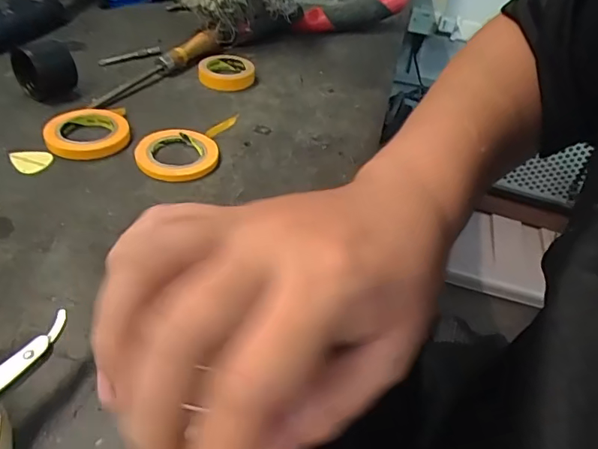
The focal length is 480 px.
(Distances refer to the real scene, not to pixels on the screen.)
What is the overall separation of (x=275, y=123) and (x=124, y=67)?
0.173 metres

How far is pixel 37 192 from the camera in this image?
31.6 centimetres

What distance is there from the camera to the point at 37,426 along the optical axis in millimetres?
207

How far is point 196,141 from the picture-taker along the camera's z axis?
37.1cm

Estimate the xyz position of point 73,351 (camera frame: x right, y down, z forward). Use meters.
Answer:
(-0.110, 0.061, 0.234)

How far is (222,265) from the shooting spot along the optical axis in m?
0.162

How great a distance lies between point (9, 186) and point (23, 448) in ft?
0.601

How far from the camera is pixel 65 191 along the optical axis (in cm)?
31.9

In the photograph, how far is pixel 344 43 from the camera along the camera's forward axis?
22.22 inches

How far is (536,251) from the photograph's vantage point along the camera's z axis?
0.975 m

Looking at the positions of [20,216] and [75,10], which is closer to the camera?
[20,216]

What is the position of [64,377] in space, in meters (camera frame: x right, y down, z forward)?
(-0.109, 0.071, 0.225)

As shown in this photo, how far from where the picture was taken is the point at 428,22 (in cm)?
94.2

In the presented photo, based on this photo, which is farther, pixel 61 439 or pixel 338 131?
pixel 338 131

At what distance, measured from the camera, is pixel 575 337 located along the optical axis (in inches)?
9.08

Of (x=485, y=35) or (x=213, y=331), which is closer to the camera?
(x=213, y=331)

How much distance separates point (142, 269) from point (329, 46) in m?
0.448

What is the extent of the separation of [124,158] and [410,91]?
797mm

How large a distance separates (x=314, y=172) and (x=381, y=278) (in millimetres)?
205

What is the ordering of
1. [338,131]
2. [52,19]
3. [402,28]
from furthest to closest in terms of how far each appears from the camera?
[402,28] > [52,19] > [338,131]

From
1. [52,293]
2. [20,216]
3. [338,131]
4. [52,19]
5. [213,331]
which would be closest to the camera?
[213,331]

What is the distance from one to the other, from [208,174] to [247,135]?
61 mm

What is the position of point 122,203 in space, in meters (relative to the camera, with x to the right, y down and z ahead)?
(-0.117, -0.014, 0.319)
